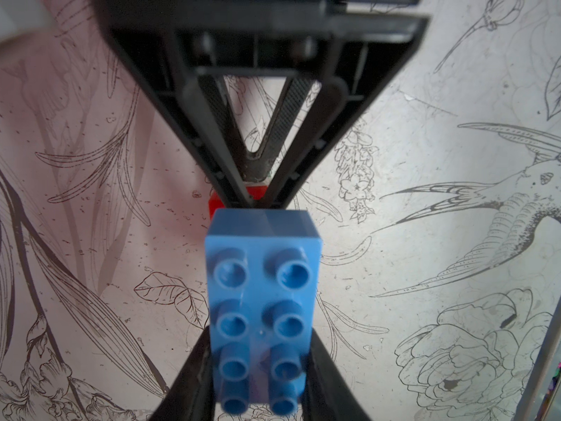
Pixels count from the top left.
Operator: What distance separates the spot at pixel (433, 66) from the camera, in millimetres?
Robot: 151
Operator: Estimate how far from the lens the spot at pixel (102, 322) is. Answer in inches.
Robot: 7.4
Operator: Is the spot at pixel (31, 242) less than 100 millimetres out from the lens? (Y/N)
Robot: N
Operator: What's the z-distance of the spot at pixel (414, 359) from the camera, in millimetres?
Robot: 228
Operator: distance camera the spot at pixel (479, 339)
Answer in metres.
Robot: 0.226
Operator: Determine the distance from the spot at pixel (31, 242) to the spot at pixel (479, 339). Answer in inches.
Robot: 14.8
